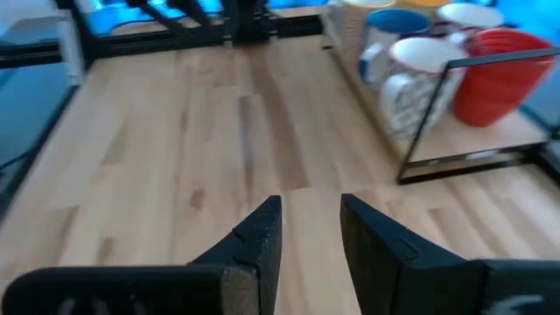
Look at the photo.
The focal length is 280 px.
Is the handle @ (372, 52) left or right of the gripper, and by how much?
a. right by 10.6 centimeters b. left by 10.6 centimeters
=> a.
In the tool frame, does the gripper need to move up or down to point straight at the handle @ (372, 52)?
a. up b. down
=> a.
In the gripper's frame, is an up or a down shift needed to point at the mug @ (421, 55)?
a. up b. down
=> a.
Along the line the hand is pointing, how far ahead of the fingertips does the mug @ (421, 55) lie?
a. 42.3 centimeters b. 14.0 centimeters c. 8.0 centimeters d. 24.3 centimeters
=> d.
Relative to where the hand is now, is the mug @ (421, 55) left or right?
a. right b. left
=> a.
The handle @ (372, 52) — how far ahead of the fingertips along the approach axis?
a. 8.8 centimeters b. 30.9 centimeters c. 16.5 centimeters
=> b.
